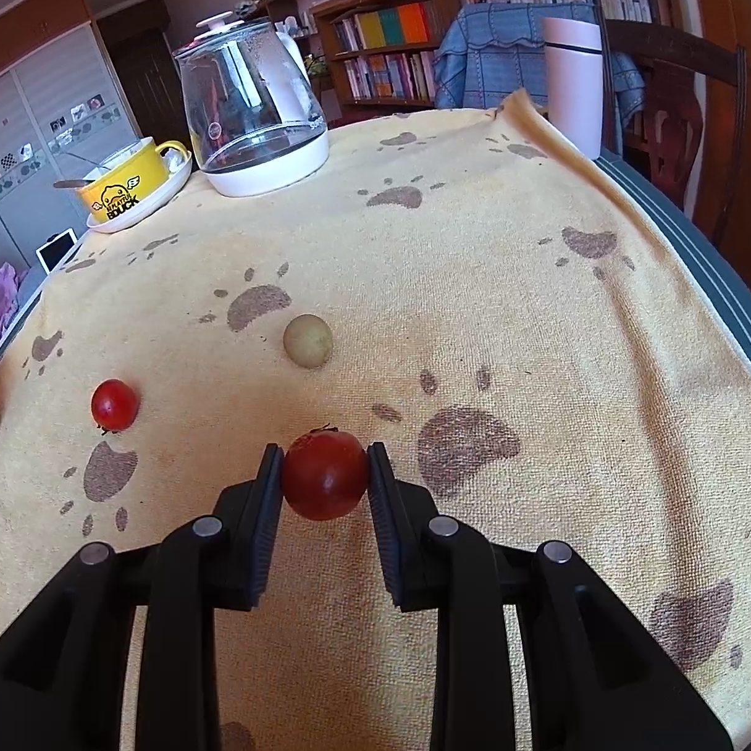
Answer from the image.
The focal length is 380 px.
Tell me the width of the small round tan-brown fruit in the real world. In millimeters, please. About 25 mm.
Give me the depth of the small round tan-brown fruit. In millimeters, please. About 186 mm.
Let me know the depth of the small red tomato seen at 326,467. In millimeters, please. About 109 mm.
